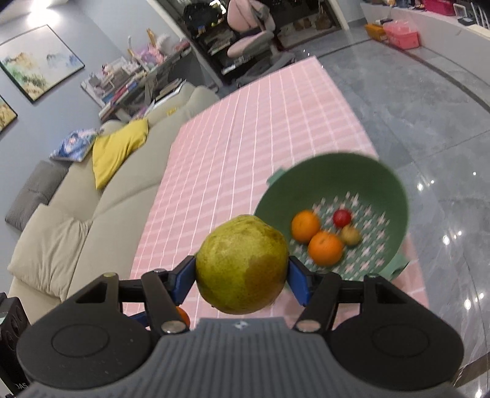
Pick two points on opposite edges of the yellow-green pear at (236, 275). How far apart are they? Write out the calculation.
Physical size ≈ 5.7 cm
Opposite edges: (215, 308), (269, 225)
Size in pixels = √((269 - 215)² + (308 - 225)²) = 99 px
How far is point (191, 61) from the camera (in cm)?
231.3
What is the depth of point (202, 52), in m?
2.216
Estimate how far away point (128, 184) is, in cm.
95.5
